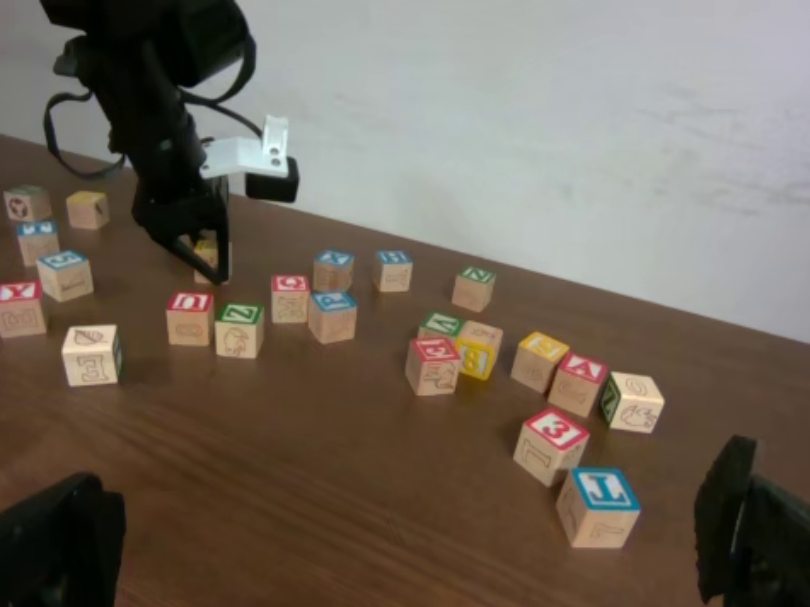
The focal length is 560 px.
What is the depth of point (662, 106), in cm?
50.9
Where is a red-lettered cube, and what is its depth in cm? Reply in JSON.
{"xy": [433, 357], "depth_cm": 39.2}
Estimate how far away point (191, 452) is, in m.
0.33
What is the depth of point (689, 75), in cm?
49.1
